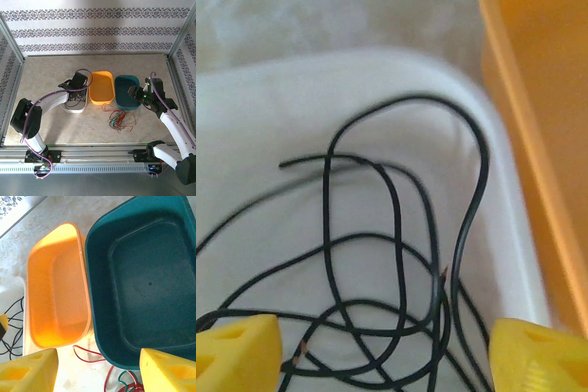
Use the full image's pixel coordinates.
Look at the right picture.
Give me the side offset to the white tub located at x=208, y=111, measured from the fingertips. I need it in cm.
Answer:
I'd say 7.5 cm to the left.
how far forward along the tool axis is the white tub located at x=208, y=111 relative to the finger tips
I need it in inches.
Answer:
About 3.5 in along the axis.
